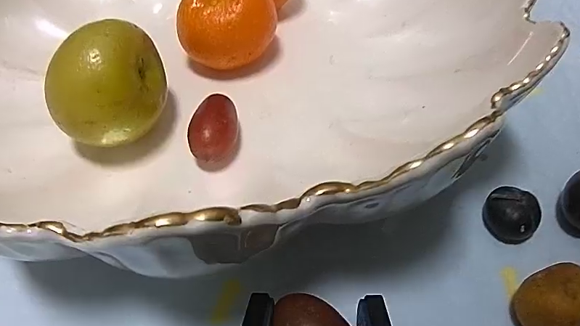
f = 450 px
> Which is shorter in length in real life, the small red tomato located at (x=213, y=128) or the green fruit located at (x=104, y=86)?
The small red tomato.
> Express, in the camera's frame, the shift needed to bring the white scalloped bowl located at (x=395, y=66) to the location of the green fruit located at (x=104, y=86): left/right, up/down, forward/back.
Left: 10.7 centimetres / down: 2.2 centimetres / back: 6.0 centimetres.
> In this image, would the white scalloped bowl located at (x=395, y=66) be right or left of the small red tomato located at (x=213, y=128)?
Right.
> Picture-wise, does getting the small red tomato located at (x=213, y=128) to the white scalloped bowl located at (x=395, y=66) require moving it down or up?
Up.
